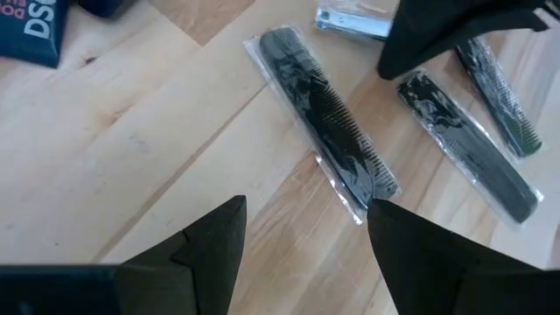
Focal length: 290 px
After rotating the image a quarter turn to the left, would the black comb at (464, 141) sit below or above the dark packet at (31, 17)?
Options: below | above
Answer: above
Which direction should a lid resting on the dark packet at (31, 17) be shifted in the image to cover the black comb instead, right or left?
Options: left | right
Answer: right
